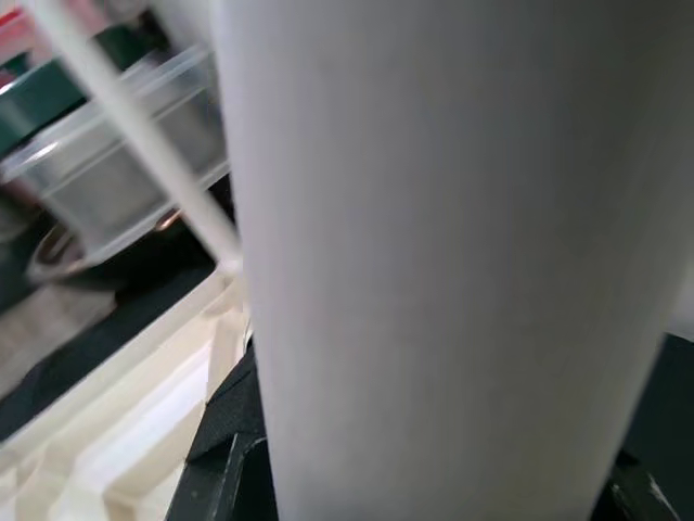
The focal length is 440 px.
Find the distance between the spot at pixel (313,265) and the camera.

about 4.9 cm

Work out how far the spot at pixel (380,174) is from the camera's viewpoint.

about 4.3 cm

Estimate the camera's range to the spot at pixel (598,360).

about 5.1 cm

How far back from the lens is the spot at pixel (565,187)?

about 4.1 cm

